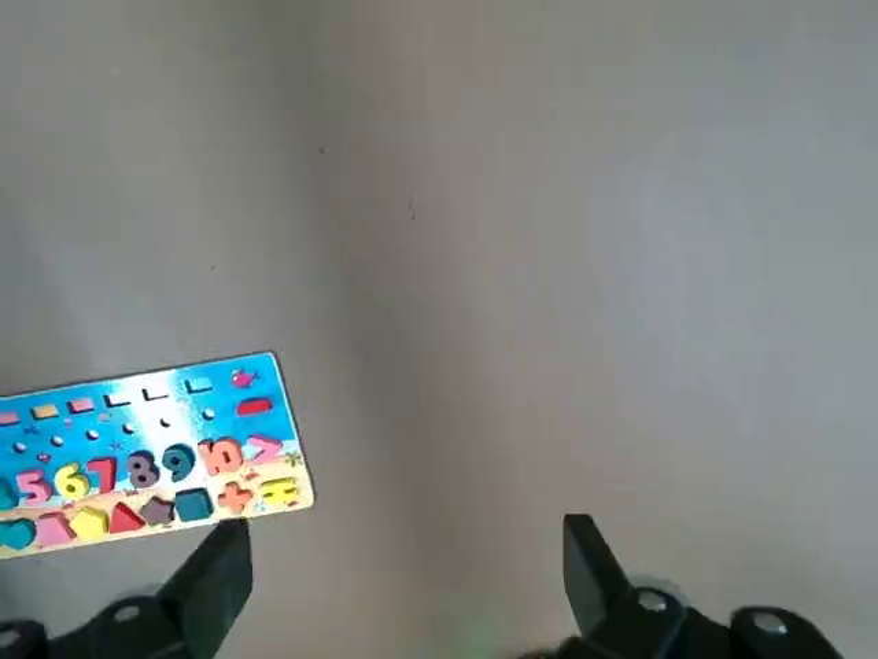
Prompt: Relative to the hand, does the printed pink fish at (x=242, y=378) fall on the left or right? Use a full sentence.
Response: To bring the tool in line with the printed pink fish at (x=242, y=378), nudge it left.

Prompt: Ignoring left-right and up-down, how far ahead of the fingers along the gripper's pointing direction is the printed pink fish at (x=242, y=378)? Use a full sentence.
Response: To be level with the printed pink fish at (x=242, y=378), the gripper must still advance 14.6 inches.

